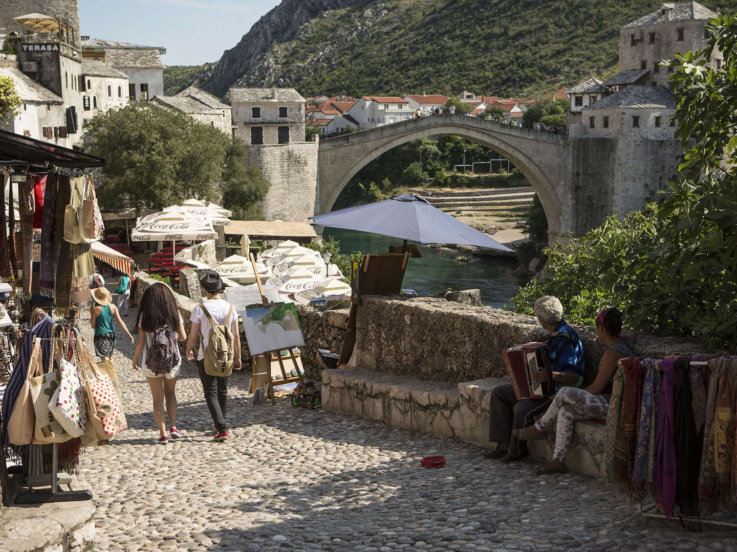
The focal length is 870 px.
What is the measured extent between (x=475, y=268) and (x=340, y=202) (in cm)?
1962

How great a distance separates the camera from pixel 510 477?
4.92 metres

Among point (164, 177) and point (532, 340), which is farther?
point (164, 177)

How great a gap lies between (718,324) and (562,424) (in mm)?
1020

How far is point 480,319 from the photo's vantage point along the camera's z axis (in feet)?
19.9

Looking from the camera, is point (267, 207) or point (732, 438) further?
point (267, 207)

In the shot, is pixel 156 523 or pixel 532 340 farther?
pixel 532 340

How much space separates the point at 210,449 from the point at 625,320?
3.03 meters

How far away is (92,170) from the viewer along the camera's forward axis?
30.1m

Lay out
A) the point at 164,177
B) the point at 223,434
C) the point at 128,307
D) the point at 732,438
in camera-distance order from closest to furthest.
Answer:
the point at 732,438, the point at 223,434, the point at 128,307, the point at 164,177

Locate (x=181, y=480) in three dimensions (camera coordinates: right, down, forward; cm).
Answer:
(-112, 123, 520)

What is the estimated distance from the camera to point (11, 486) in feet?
13.1

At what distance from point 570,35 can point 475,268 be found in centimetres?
4535

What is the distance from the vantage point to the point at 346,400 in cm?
709

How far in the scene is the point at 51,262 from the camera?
270 inches

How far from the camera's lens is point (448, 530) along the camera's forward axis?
4059 mm

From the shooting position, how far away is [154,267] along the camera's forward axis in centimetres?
1779

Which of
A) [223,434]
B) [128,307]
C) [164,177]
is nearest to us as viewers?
[223,434]

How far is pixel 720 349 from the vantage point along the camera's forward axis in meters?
4.77

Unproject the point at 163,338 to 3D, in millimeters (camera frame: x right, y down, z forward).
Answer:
(-1485, 453, 6252)

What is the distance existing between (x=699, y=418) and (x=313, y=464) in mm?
2596

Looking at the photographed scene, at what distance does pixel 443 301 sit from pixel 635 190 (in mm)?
34277

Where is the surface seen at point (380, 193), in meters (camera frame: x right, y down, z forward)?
(0.81, -5.80, 61.13)
